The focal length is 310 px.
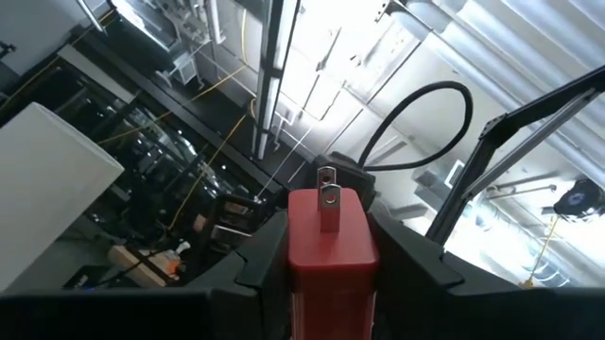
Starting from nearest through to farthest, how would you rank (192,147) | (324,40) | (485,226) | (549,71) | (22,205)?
(22,205)
(549,71)
(324,40)
(485,226)
(192,147)

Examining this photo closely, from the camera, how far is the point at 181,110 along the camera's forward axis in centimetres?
494.4

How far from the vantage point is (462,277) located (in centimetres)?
6.1

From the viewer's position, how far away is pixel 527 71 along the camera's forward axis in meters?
1.805

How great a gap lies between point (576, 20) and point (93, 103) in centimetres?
538.3

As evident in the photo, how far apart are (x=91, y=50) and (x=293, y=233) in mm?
5910

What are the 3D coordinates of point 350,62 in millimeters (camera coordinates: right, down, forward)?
(462, -1110, 3073)

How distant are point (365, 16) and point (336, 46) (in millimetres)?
507

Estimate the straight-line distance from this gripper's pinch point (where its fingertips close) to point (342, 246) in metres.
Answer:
0.017

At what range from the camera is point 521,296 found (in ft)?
0.135

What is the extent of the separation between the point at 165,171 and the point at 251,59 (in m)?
2.123

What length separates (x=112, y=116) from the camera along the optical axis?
4591mm

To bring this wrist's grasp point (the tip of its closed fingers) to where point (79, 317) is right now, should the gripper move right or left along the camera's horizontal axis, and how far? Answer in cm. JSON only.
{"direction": "left", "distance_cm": 3.6}

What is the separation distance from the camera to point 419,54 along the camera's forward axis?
8.519ft

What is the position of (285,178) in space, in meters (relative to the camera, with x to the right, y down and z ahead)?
(-0.310, 0.082, 5.217)

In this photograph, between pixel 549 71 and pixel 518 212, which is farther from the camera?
pixel 518 212

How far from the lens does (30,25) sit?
3.868 metres

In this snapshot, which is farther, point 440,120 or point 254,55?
point 254,55

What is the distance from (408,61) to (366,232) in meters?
2.941

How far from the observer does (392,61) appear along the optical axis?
2786 millimetres

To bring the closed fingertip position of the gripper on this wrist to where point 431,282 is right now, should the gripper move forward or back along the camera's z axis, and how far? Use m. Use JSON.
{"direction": "back", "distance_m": 0.047}

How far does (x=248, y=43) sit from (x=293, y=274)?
4.274 metres

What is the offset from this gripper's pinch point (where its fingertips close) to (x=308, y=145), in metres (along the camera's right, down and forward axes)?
(0.060, -0.450, 4.749)

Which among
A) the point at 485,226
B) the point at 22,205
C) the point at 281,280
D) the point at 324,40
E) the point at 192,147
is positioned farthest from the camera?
the point at 192,147

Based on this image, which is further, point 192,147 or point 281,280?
point 192,147

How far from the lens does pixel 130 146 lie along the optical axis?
15.073ft

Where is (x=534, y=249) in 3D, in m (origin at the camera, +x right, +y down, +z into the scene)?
(2.363, 0.787, 3.109)
